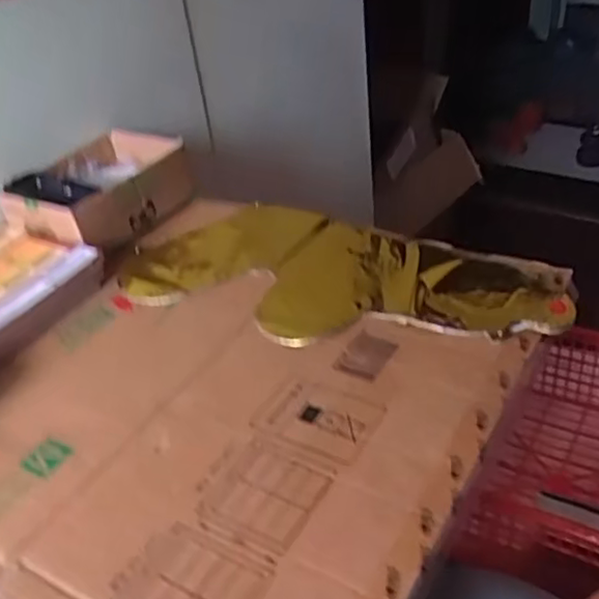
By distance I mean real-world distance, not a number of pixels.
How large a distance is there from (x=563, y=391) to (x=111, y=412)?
2.588 feet

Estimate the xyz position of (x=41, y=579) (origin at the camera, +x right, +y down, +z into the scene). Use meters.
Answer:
(-0.169, 0.184, 0.437)

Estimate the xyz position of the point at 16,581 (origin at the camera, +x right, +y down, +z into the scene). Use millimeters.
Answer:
(-186, 185, 439)

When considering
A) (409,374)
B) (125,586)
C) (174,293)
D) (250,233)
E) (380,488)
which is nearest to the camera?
(125,586)

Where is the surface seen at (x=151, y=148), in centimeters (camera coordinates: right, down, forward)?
(-19.2, -19.5, 91.0)

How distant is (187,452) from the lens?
51.8 centimetres

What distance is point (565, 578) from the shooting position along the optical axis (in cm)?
82.5

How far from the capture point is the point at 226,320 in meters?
0.652

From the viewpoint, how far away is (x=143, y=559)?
44.4 centimetres

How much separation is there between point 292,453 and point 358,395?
0.082 metres

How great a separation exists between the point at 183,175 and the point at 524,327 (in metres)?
0.516

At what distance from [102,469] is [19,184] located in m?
0.427

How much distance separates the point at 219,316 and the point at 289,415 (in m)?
0.156

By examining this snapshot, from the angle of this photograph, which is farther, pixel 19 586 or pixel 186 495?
pixel 186 495

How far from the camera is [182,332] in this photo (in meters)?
0.643

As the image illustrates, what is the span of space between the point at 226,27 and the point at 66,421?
2.581 feet

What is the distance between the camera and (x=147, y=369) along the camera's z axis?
0.603m

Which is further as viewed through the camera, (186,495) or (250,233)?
(250,233)

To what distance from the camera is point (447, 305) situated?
25.08 inches

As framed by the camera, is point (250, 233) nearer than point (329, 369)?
No

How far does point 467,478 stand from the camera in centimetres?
47.8

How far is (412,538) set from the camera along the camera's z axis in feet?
1.449

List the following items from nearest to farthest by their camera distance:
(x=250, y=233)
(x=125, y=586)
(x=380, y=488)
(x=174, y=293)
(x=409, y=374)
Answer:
(x=125, y=586)
(x=380, y=488)
(x=409, y=374)
(x=174, y=293)
(x=250, y=233)
